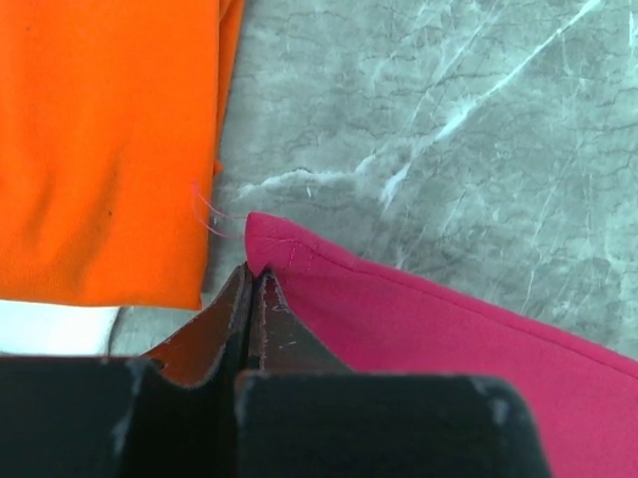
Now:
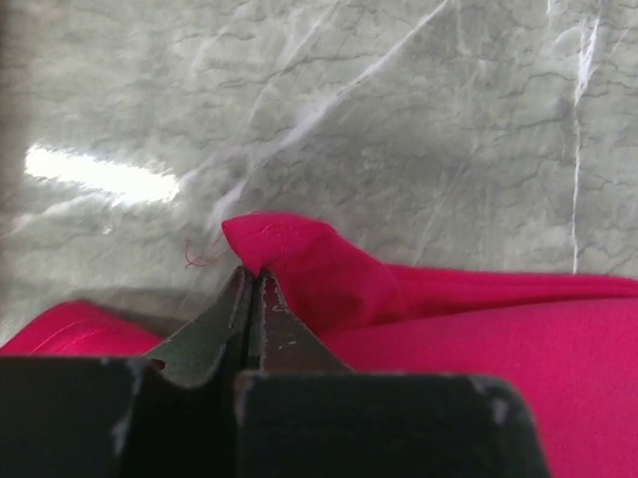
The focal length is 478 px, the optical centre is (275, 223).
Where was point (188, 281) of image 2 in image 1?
[366, 240]
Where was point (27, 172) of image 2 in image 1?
[251, 152]
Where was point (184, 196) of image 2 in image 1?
[364, 174]
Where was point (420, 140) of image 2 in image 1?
[538, 137]
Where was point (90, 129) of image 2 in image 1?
[298, 122]
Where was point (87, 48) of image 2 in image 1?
[297, 64]
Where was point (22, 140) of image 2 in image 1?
[248, 129]
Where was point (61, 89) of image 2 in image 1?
[278, 93]
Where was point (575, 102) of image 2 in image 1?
out of view
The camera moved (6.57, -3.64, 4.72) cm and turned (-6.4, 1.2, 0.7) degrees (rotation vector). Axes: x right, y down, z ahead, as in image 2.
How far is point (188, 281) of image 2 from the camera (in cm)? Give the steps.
In image 1: (366, 240)
Lens distortion: small
With the camera's turn undone = (366, 240) rotated by (6.4, -1.2, -0.7) degrees = (356, 186)
Shift in x = 356 - 188 = 168 px
Pixels from centre = 356 - 275 = 81 px
Depth = (focal length × move right - pixels from centre × move ahead) / shift = (478 × 6.57 - 81 × 4.72) / 168 = (3140.46 - 382.32) / 168 = 2758.14 / 168 = 16.4 cm
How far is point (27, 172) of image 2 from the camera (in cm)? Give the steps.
In image 1: (251, 152)
Lens distortion: small
With the camera's turn undone = (251, 152) rotated by (6.4, -1.2, -0.7) degrees = (239, 97)
Shift in x = 239 - 27 = 212 px
Pixels from centre = 239 - 275 = -36 px
Depth = (focal length × move right - pixels from centre × move ahead) / shift = (478 × 6.57 - (-36) × 4.72) / 212 = (3140.46 - (-169.92)) / 212 = 3310.38 / 212 = 15.6 cm
